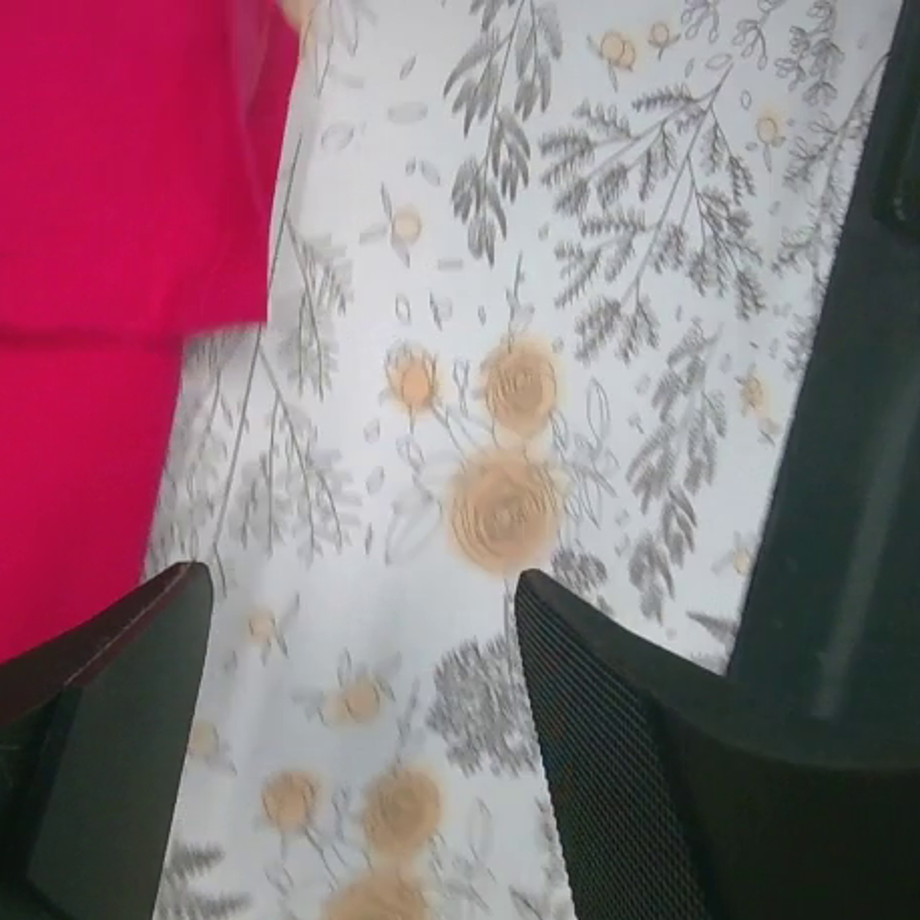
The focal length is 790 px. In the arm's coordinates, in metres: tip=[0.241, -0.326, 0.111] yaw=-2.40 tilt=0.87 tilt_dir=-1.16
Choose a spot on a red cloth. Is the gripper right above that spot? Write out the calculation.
Red cloth: at (7, 195)
Going straight down, the gripper lands at: (248, 529)
Offset right in the image ~ -0.064 m
Offset up in the image ~ 0.087 m
Image right, in the arm's axes = (cos(yaw), sin(yaw)) = (cos(-2.40), sin(-2.40)) = (-0.737, -0.675)
Image up, in the arm's axes = (-sin(yaw), cos(yaw)) = (0.675, -0.737)
Move = offset right * image right + offset up * image up = -0.064 * (-0.737, -0.675) + 0.087 * (0.675, -0.737) = (0.106, -0.021) m
Target = tip + move = (0.241, -0.326) + (0.106, -0.021) = (0.347, -0.347) m
Length of the move = sqrt(0.106**2 + (-0.021)**2) = 0.108 m
Lined up (within 0.02 m)? 0.108 >= 0.02, so no
